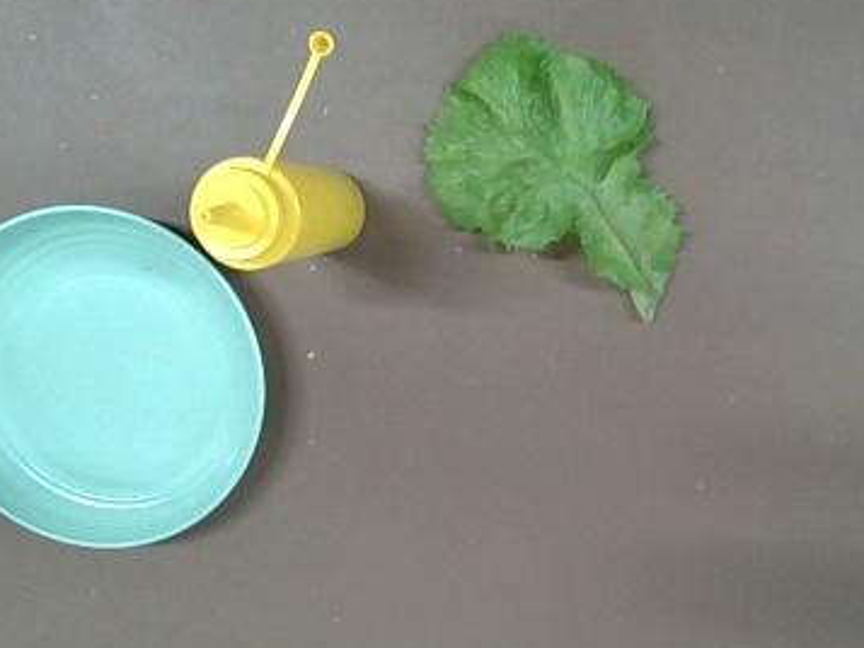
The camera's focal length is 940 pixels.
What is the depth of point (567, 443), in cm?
55.3
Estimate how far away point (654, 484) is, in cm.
55.5
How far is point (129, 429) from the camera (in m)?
0.554
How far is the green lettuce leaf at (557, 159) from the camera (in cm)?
52.1
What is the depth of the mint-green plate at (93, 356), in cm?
54.6
